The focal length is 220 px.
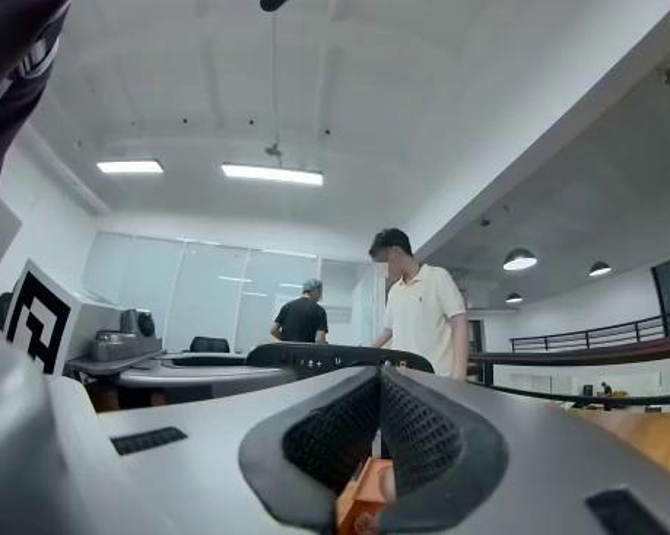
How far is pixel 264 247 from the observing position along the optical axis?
3.970 m

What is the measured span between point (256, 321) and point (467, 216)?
11.214 ft

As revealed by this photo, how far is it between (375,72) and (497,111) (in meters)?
1.638

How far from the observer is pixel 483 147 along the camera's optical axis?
4.891 feet

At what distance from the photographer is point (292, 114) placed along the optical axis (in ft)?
9.375

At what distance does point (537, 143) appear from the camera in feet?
3.087

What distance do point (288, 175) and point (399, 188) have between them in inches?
84.06

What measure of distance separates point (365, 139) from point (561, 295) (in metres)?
7.012

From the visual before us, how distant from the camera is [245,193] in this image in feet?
13.636

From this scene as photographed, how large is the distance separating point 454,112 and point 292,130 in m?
2.375

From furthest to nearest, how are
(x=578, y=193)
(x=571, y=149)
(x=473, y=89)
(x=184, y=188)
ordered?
(x=184, y=188) > (x=578, y=193) > (x=571, y=149) > (x=473, y=89)

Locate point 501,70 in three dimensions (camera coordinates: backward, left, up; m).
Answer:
(-1.162, -1.388, 1.764)

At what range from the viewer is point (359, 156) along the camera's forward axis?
339.2 cm

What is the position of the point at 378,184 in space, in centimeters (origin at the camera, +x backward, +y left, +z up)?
(-387.0, -78.5, 155.5)

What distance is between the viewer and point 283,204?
4.263 metres

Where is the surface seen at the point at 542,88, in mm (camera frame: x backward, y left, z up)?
(-803, -1349, 1237)

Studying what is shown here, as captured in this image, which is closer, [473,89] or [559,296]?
[473,89]

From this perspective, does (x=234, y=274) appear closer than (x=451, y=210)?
No

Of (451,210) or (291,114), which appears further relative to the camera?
(291,114)

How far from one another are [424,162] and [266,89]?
2.456m

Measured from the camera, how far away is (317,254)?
4020mm

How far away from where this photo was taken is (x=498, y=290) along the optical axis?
602.7cm

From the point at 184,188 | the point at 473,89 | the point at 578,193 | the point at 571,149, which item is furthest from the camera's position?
the point at 184,188
